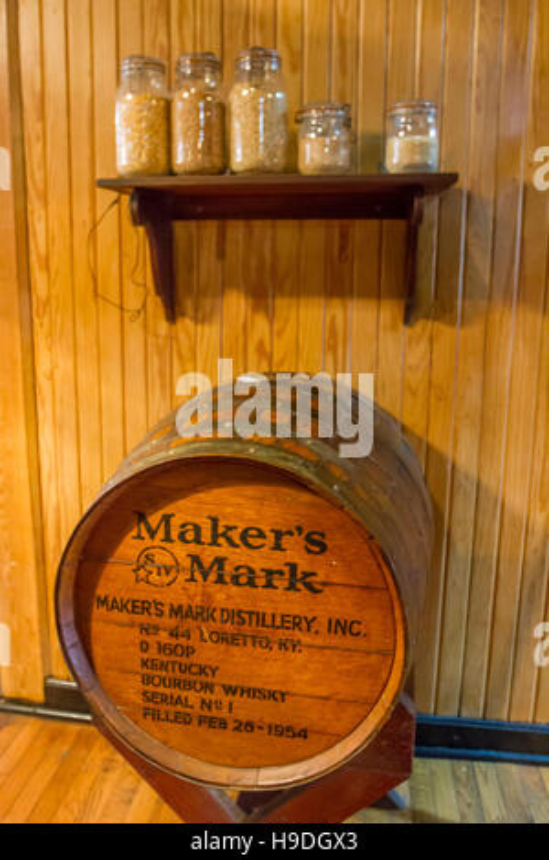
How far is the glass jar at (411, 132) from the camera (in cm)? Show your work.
Edges: (411, 101), (411, 172)
Physical span ≈ 16.6 cm
Span in the image = 172 - 101 = 71 px
Focal length ≈ 720 px
Distance = focal length · physical span / span in the image = 720 · 16.6 / 71 = 168.3 cm
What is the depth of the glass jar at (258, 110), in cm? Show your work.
Edges: (258, 47), (257, 172)
Physical span ≈ 29.2 cm
Span in the image = √((258 - 257)² + (172 - 47)²) = 125 px
Distance = focal length · physical span / span in the image = 720 · 29.2 / 125 = 168.2 cm
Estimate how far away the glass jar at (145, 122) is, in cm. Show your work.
Edges: (141, 55), (142, 174)
Physical span ≈ 28.3 cm
Span in the image = √((142 - 141)² + (174 - 55)²) = 119 px
Distance = focal length · physical span / span in the image = 720 · 28.3 / 119 = 171.2 cm
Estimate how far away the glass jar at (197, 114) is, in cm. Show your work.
Edges: (198, 53), (197, 175)
Physical span ≈ 28.5 cm
Span in the image = √((198 - 197)² + (175 - 53)²) = 122 px
Distance = focal length · physical span / span in the image = 720 · 28.5 / 122 = 168.2 cm
